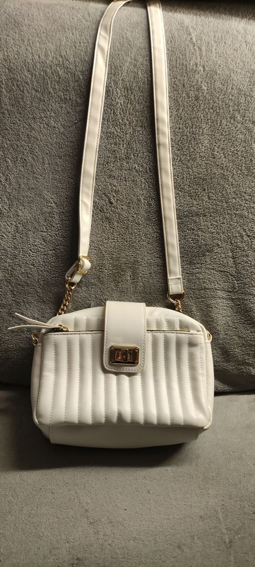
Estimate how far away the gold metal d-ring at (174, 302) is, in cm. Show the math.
Edge pixels: (181, 294), (181, 312)
Actual size ≈ 2.5 cm
Apparent size = 312 - 294 = 18 px
Focal length ≈ 360 px
Distance from the camera = focal length * actual size / apparent size = 360 * 2.5 / 18 = 50.0 cm
